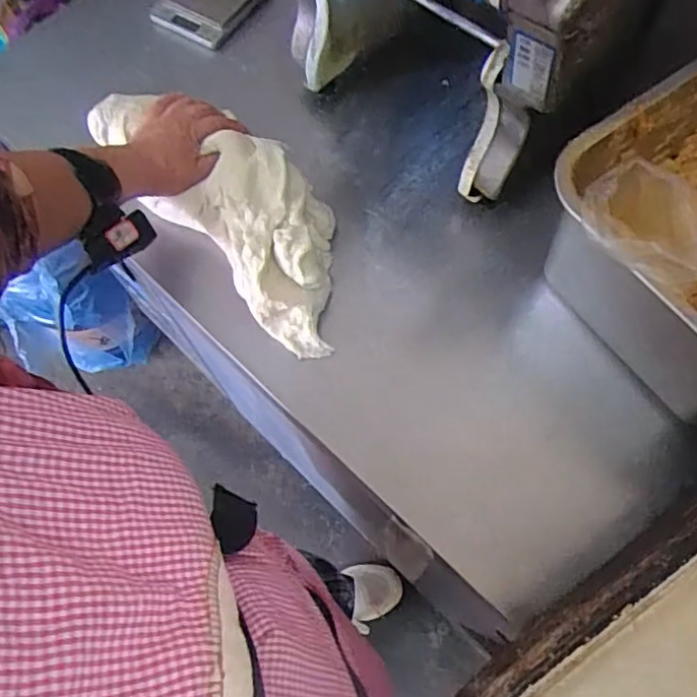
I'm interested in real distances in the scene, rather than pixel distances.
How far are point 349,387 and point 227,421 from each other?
2.698 feet

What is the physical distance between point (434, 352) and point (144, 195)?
32.6 cm

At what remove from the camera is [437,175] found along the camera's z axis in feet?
2.217

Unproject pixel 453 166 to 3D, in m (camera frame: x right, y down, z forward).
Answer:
(0.113, -0.197, 0.678)

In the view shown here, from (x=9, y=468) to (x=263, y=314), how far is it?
345mm

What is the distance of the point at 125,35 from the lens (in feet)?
2.589

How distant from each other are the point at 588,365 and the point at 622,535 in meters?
0.157

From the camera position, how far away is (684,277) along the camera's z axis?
0.429 m

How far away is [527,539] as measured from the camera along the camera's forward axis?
1.756 feet

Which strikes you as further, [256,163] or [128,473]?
[256,163]

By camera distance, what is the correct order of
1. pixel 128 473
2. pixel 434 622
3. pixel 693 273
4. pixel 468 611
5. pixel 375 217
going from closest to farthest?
1. pixel 128 473
2. pixel 693 273
3. pixel 375 217
4. pixel 468 611
5. pixel 434 622

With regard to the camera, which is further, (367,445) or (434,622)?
(434,622)

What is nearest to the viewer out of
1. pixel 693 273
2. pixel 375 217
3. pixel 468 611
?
pixel 693 273

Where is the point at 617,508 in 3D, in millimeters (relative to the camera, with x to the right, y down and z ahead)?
(232, 138, 544)

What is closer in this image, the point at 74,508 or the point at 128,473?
the point at 74,508

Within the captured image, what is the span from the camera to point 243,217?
58.1cm

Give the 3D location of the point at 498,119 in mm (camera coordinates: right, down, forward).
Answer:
(134, -204, 561)

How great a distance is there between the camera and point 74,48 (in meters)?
0.850

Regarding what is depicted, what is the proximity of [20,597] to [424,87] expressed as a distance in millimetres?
671

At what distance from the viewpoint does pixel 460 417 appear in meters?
0.588

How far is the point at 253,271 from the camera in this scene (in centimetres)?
57.8

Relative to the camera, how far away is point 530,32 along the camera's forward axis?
0.426 m

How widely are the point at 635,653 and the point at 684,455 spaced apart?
0.254 m
